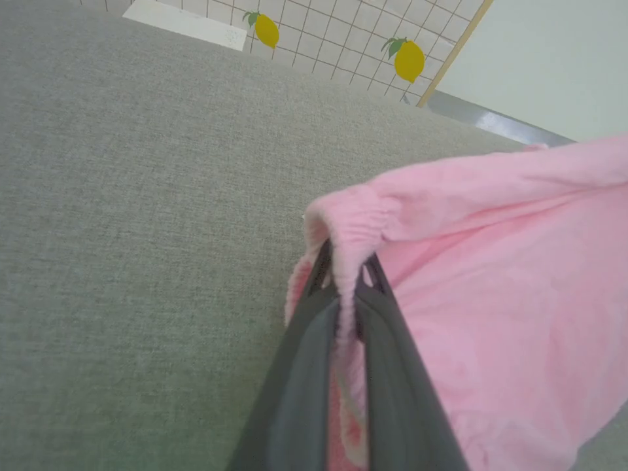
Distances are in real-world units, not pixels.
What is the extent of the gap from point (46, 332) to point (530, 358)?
210mm

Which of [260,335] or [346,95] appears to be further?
[346,95]

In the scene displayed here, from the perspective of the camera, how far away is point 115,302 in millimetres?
128

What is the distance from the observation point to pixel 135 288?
133 mm

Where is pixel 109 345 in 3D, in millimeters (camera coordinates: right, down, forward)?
(-74, 40, 120)

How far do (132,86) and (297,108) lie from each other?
0.350ft

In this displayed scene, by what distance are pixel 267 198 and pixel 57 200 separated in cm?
9.4

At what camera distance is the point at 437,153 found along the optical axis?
263 millimetres

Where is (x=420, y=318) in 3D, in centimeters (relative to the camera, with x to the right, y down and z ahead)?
(4.8, 3.7, 14.3)

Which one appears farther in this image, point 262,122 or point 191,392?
point 262,122

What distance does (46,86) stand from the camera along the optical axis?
0.575 feet

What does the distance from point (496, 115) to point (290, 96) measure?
108.3 cm

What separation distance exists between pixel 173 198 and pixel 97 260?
4.3cm

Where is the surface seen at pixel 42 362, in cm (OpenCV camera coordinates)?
(-9.3, 4.4, 11.2)

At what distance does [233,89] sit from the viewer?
0.739 feet

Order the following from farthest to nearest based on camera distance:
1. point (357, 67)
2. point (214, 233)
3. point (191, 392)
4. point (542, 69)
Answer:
point (542, 69) → point (357, 67) → point (214, 233) → point (191, 392)

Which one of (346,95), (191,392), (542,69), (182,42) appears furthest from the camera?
(542,69)

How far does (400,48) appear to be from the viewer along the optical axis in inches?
28.21

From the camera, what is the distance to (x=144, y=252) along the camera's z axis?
5.58 inches

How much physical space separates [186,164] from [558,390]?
8.94 inches

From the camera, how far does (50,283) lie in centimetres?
12.5

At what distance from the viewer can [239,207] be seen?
0.168 m

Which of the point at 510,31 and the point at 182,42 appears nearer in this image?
the point at 182,42
